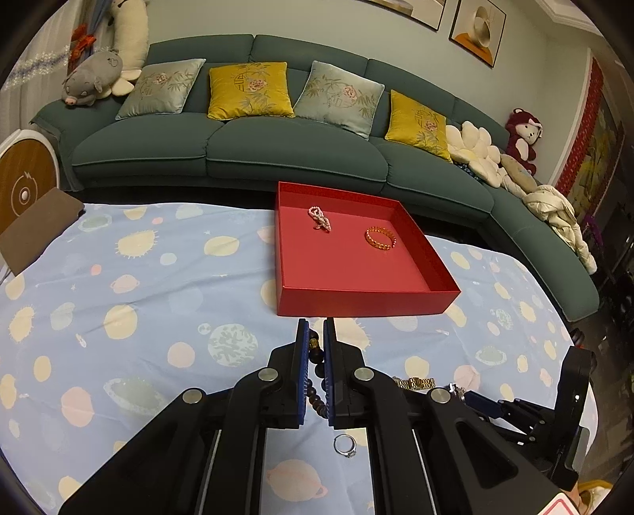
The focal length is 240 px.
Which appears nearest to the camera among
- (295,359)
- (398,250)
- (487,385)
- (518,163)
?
(295,359)

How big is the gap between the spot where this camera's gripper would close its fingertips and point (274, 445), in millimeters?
128

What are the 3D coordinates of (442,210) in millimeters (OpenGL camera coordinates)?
(586, 265, -1043)

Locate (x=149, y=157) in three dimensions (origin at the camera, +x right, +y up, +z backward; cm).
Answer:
(-62.5, 40.4, -68.4)

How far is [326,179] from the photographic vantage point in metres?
0.874

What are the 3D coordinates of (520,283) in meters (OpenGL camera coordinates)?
(0.508, -0.043, -0.463)

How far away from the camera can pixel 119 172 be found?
0.678 m

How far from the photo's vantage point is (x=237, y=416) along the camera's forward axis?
54 mm

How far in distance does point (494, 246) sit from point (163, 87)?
1.894 m

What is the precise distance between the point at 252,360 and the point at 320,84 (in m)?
1.306

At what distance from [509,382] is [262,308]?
0.367 metres

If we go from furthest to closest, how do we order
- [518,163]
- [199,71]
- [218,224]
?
[518,163] > [199,71] > [218,224]

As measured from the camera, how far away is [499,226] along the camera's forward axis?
1.006 metres

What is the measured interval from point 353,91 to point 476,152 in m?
0.929

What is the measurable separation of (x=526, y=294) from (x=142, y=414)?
0.718m

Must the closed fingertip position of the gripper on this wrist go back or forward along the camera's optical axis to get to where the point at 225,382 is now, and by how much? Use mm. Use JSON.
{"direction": "forward", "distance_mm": 68}

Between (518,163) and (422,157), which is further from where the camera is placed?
(518,163)

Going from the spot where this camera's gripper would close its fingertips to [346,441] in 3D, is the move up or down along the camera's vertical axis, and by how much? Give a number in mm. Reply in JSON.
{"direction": "down", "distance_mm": 123}

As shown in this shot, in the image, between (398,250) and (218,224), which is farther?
(398,250)

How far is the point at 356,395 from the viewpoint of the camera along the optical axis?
7.0cm

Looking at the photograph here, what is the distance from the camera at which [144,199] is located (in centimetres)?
92.1

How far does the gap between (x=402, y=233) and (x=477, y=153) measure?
1414 millimetres

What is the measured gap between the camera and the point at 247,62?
999 mm

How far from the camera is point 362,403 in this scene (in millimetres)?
67

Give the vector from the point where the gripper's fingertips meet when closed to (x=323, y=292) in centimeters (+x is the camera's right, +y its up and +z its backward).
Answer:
(0.5, 0.9, -11.5)

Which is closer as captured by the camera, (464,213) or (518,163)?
(464,213)

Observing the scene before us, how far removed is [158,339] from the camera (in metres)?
0.206
